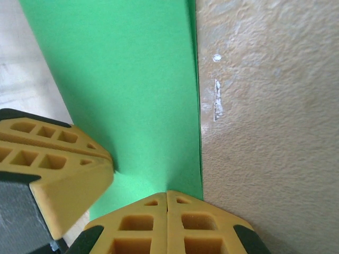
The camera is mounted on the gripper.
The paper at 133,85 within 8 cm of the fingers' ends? yep
